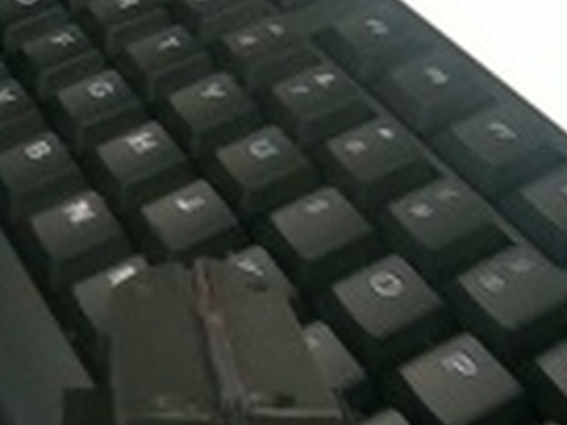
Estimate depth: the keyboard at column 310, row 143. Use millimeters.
185 mm

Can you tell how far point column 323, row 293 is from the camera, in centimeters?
15.9 cm

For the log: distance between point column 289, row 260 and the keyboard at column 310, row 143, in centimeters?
3.0 cm

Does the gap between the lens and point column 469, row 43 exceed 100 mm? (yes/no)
yes

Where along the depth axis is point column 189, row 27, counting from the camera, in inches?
8.2 in

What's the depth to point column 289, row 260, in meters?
0.164 m

